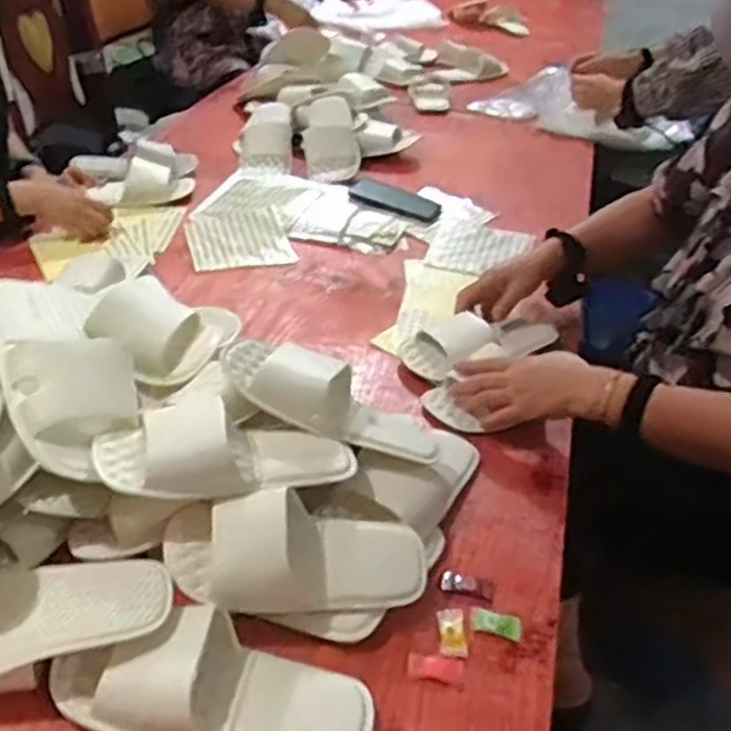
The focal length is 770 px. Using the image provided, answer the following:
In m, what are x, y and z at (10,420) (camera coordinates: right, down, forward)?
(-0.310, 0.048, 0.655)

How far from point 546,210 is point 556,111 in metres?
0.37

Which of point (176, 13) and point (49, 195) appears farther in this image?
point (176, 13)

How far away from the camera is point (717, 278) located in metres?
0.84

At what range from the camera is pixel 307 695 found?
23.20 inches

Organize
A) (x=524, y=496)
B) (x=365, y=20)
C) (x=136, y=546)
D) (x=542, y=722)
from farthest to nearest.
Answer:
1. (x=365, y=20)
2. (x=524, y=496)
3. (x=136, y=546)
4. (x=542, y=722)

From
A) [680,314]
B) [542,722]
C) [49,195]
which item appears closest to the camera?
[542,722]

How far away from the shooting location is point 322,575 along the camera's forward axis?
641mm

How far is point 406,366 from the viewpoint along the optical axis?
947 millimetres

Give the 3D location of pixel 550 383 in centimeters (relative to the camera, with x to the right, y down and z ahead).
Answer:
(20.0, 2.0, 84.5)

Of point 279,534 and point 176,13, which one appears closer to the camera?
point 279,534

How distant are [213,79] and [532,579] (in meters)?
1.57

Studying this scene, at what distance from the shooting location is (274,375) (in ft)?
2.32

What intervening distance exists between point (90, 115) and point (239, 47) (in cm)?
46.9

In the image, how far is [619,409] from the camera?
77.5 cm

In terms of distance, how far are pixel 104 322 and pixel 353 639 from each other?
41.1cm

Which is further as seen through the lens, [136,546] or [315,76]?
[315,76]

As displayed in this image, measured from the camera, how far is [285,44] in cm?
155.2

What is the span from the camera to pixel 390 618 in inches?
25.99

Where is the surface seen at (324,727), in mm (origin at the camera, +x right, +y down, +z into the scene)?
(-32, 275, 570)

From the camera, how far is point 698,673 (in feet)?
3.75

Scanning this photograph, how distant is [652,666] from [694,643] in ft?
0.25

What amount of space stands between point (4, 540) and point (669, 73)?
131.8 centimetres
